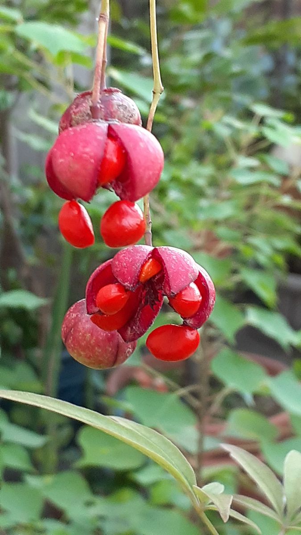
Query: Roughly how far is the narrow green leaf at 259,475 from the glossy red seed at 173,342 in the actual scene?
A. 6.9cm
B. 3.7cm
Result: B
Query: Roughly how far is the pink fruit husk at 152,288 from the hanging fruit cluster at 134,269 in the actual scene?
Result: 0.9cm
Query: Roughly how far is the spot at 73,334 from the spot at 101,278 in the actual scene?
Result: 1.0cm
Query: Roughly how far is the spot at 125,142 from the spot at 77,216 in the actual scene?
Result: 1.4cm
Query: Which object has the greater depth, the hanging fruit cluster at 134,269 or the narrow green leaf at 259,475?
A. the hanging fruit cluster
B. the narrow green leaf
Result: B
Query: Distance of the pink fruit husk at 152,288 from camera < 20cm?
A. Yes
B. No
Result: A
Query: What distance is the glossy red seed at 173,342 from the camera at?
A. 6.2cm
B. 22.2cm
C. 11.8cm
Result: C
